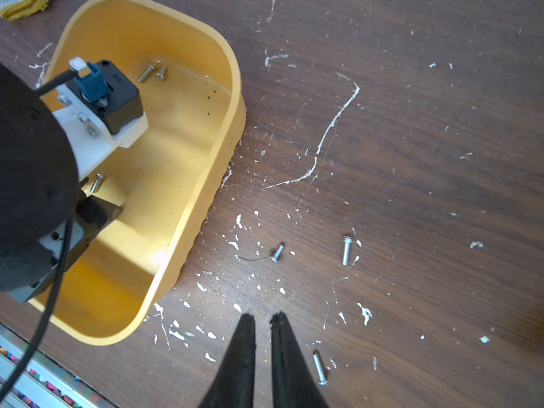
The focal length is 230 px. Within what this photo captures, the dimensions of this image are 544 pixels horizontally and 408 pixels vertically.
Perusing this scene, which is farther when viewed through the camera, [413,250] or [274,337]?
[413,250]

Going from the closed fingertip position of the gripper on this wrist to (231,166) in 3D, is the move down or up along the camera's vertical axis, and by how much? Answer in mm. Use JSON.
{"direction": "up", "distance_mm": 84}

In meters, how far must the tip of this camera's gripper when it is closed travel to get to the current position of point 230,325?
0.148

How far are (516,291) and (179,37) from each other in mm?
345

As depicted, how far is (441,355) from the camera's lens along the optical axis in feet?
0.677

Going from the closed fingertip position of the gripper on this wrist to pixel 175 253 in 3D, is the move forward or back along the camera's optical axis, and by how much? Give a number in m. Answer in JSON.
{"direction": "forward", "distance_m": 0.075}

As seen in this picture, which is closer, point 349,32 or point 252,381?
point 252,381

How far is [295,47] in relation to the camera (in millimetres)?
221

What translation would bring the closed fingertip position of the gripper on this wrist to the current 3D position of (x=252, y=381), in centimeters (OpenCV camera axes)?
(-0.2, 0.6, -1.9)

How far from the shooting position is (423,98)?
20.9 centimetres

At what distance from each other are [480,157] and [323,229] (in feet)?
0.467

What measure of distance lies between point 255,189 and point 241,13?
166 millimetres

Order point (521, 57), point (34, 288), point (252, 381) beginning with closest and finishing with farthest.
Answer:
point (252, 381)
point (34, 288)
point (521, 57)

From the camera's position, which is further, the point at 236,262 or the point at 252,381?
the point at 236,262

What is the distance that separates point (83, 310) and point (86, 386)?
0.124 meters

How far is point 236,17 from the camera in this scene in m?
0.227

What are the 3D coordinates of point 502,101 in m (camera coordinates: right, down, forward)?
(0.193, -0.080, 0.203)

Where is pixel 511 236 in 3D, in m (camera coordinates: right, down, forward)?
(0.197, 0.025, 0.201)

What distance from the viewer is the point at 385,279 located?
0.211 m

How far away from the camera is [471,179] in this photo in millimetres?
205

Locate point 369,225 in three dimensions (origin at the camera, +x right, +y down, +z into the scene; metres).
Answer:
(0.087, 0.018, 0.213)

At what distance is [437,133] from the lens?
20.7cm

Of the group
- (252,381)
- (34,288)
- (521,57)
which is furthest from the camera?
(521,57)

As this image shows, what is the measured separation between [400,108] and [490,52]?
0.082 metres

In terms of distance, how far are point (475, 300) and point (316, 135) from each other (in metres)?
0.188

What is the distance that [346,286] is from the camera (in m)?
0.214

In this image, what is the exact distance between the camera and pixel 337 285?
8.47 inches
